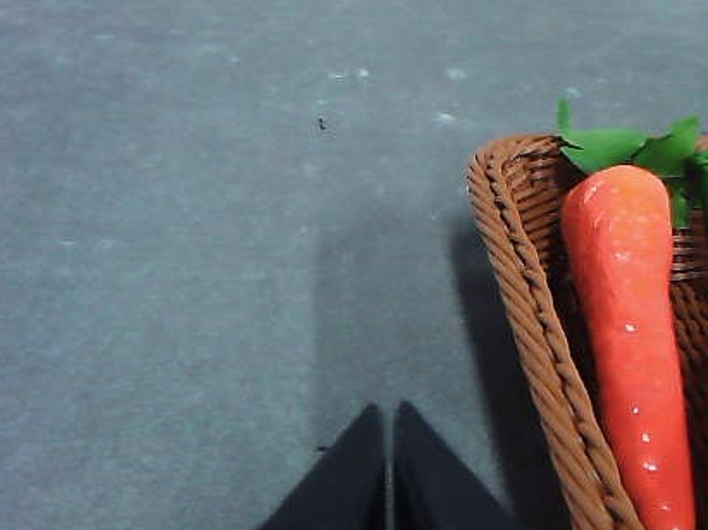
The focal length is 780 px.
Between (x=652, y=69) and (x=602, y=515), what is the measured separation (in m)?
0.47

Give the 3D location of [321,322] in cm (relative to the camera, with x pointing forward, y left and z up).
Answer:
(32.4, 1.3, -2.4)

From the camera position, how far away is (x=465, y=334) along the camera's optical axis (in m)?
0.32

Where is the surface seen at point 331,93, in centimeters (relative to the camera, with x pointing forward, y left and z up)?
(51.0, 1.5, 11.3)

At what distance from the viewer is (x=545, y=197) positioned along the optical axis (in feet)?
1.05

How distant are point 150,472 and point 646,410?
15.8cm

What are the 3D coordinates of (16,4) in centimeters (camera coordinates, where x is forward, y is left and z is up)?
(62.6, 26.4, 20.5)

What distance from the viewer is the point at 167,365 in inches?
11.87

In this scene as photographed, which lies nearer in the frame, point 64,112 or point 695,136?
point 695,136

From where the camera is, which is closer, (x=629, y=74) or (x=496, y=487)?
(x=496, y=487)

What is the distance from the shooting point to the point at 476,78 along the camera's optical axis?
53.9 centimetres

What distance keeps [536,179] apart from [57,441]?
0.669 ft

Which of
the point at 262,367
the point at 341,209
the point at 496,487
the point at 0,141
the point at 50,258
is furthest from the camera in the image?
the point at 0,141

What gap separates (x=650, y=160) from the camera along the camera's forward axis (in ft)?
1.02

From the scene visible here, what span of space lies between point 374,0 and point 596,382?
1.632ft

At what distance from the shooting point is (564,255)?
32.5cm

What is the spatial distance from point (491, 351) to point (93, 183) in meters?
0.23

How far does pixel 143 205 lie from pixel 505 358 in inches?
7.70

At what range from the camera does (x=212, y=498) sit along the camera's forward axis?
254 millimetres

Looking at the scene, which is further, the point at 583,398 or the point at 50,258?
the point at 50,258

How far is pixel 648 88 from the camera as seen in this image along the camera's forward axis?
53.4 cm

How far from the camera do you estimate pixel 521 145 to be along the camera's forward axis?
1.038ft

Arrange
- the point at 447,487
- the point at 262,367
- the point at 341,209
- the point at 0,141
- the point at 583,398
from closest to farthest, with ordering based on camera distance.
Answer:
the point at 447,487, the point at 583,398, the point at 262,367, the point at 341,209, the point at 0,141
